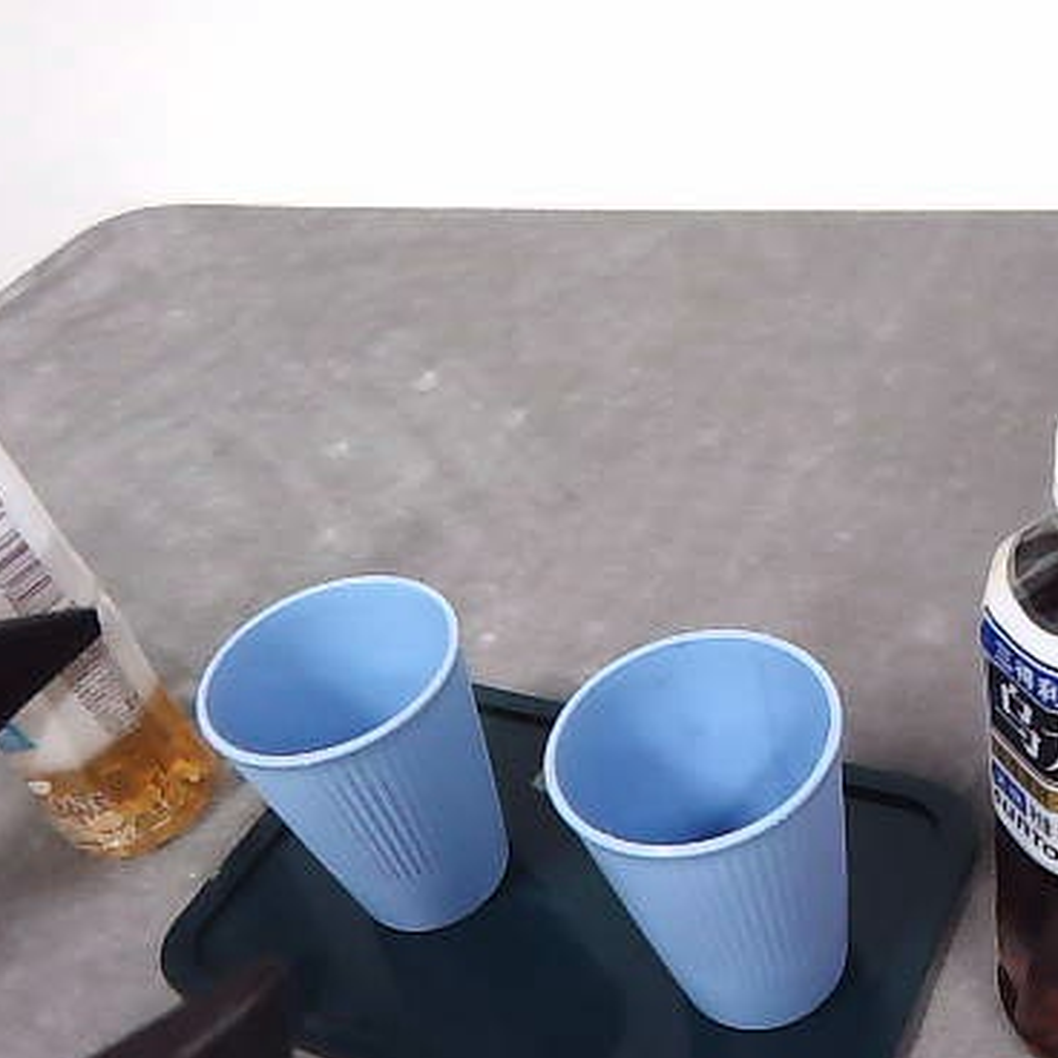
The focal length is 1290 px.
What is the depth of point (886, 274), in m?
0.710
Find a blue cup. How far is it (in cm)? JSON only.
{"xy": [337, 697], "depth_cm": 44.4}
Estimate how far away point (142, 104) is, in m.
0.908
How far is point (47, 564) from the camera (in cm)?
43.3
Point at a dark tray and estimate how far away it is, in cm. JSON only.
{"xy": [536, 1013], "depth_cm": 42.3}
